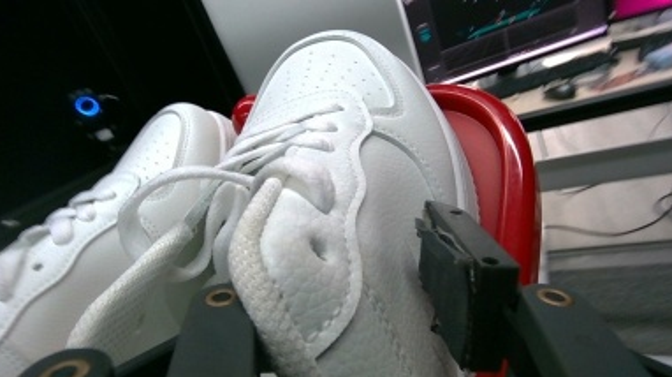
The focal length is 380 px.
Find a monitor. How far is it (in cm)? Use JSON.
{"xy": [479, 37], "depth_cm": 135.1}
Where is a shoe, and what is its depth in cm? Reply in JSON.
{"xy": [331, 171], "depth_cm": 10.3}
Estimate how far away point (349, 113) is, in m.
0.137
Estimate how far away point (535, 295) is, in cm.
7.1
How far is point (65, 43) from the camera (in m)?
1.153
